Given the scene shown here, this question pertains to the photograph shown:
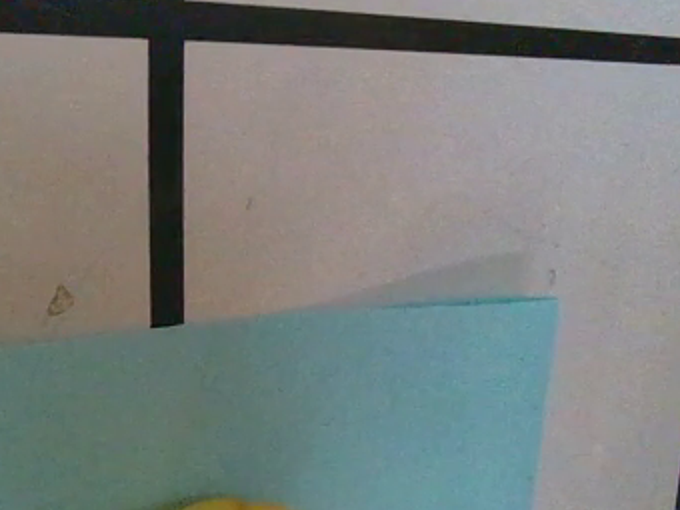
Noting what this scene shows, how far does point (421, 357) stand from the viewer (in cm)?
10.6

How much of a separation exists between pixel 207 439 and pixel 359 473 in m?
0.02

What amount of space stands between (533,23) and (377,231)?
36 mm

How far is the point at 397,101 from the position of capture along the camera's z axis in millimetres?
97

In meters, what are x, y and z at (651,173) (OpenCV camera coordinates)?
(0.047, -0.012, 0.128)

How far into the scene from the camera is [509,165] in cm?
11.0

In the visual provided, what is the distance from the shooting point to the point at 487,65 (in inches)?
4.13

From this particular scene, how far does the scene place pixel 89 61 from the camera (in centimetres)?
7.4

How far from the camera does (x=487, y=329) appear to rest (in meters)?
0.11

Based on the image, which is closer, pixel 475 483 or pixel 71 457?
pixel 71 457

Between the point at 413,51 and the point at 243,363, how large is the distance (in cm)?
4.2

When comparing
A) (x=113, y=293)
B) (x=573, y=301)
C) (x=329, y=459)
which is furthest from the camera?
(x=573, y=301)

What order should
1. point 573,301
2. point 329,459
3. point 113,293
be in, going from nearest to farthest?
1. point 113,293
2. point 329,459
3. point 573,301

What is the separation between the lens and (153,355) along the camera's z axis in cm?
8.4

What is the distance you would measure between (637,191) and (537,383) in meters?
0.03

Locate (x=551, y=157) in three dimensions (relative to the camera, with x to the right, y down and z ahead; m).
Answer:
(0.029, -0.014, 0.115)

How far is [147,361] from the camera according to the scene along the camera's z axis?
0.274 ft

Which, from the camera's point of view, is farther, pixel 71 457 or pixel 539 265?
pixel 539 265

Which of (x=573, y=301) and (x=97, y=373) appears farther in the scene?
(x=573, y=301)

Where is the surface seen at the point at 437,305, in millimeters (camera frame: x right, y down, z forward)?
(12, 7, 107)

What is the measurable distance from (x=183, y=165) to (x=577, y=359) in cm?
7.3

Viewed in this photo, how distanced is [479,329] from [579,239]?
22 mm

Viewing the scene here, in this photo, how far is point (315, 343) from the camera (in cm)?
9.6
